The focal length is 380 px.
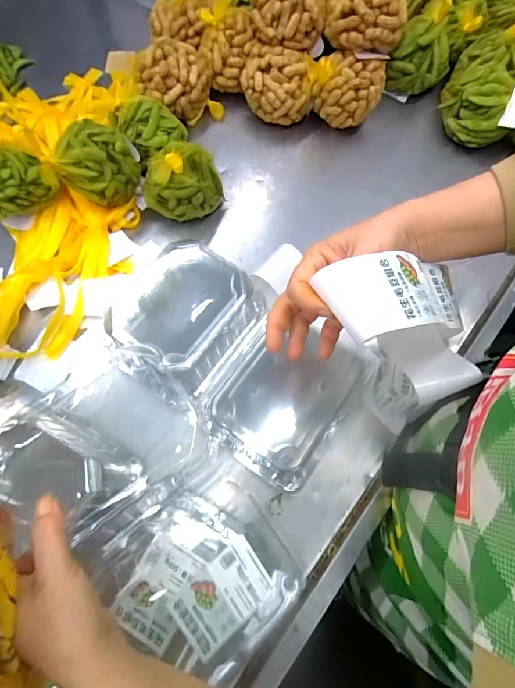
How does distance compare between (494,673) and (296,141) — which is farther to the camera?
(296,141)

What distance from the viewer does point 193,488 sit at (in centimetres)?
43.7

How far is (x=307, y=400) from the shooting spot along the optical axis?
1.407 feet

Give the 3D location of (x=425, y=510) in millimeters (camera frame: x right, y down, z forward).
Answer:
(142, 141, 320)

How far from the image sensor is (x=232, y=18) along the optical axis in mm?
564

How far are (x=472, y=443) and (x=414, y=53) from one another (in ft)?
2.124

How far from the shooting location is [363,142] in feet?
2.078

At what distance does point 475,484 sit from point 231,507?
0.288m

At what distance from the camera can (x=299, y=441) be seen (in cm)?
42.0

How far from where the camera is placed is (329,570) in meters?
0.402

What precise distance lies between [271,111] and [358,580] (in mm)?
694

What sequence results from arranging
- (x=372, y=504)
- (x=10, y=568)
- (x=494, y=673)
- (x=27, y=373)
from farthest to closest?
(x=27, y=373) → (x=372, y=504) → (x=10, y=568) → (x=494, y=673)

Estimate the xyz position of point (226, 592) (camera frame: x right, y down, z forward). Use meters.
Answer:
(-0.026, 0.214, 0.325)

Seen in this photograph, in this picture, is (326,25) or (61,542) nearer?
(61,542)

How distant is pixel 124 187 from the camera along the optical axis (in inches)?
19.91

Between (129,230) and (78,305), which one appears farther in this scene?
(129,230)

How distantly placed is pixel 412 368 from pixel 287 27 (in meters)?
0.521

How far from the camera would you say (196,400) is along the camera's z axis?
454 millimetres

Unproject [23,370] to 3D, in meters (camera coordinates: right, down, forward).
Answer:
(-0.297, 0.034, 0.480)

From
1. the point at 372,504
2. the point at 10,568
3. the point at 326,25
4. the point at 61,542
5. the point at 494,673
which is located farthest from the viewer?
the point at 326,25

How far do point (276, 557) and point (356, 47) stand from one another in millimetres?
686

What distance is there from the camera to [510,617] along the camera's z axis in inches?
6.98

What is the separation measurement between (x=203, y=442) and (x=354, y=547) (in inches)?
8.05
